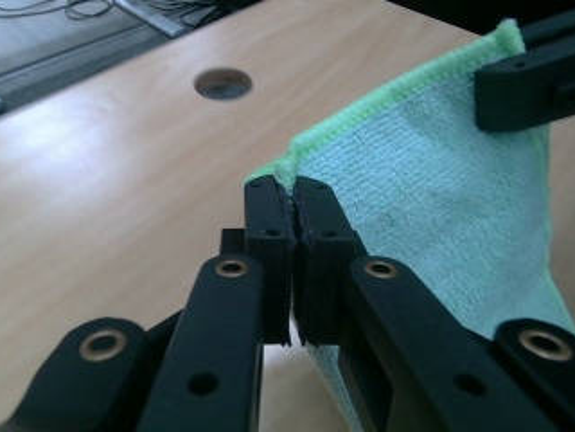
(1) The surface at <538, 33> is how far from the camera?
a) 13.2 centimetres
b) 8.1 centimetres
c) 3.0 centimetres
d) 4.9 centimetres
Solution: a
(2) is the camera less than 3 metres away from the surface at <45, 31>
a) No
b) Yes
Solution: b
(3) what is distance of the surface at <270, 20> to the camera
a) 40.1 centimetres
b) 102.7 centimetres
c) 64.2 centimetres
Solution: a
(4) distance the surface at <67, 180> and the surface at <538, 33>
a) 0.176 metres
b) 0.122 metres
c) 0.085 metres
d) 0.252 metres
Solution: d
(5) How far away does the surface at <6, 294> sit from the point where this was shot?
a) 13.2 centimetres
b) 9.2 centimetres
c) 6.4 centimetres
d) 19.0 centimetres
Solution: d
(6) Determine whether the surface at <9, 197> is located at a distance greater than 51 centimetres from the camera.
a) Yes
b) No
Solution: b
